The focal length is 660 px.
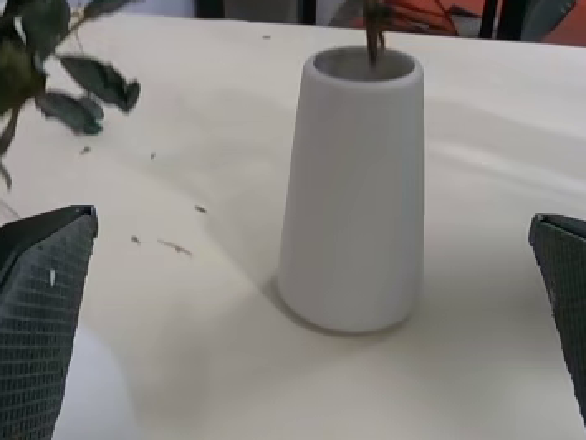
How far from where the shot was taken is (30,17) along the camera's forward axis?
15.4 cm

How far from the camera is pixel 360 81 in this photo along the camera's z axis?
0.286m

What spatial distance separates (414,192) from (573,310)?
0.234 meters

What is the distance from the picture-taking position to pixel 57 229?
86mm

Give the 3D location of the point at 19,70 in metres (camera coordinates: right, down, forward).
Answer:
(-0.068, -0.037, 0.158)

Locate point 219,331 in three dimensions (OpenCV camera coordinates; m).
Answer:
(-0.041, 0.062, 0.363)

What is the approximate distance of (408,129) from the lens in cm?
30.3

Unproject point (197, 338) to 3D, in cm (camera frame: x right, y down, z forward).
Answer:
(-5.2, 6.5, 35.9)

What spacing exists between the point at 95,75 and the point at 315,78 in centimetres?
12.5

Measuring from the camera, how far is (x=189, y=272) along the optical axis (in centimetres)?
40.4

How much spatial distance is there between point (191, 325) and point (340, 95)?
0.522ft

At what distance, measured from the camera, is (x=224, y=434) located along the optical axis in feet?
1.002

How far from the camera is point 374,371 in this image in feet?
1.117

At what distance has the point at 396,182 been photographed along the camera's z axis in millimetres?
312

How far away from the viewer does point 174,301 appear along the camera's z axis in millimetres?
383

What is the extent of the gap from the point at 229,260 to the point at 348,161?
139 millimetres
